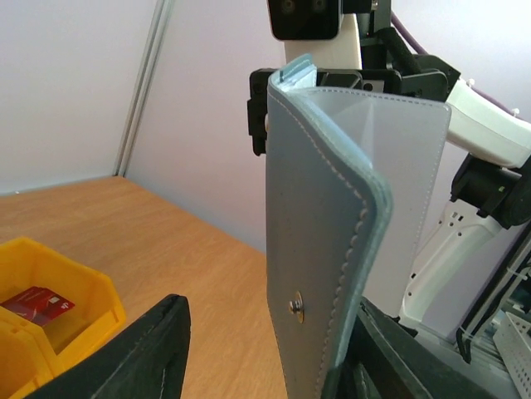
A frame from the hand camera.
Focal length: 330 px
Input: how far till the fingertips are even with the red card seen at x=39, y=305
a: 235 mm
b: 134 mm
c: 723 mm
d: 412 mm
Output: a
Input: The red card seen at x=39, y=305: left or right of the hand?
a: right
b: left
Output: b
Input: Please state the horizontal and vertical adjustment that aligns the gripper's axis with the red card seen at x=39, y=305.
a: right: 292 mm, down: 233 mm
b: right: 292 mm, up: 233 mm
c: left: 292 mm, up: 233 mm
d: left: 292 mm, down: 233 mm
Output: d
